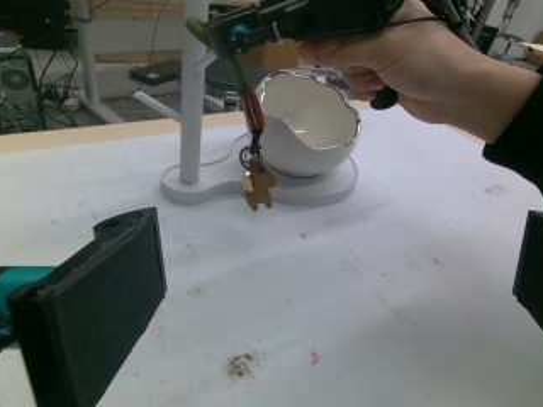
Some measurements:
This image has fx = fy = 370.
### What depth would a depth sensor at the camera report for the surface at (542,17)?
383.5 centimetres

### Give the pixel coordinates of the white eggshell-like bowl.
(311,128)

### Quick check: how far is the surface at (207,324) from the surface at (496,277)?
30.5 centimetres

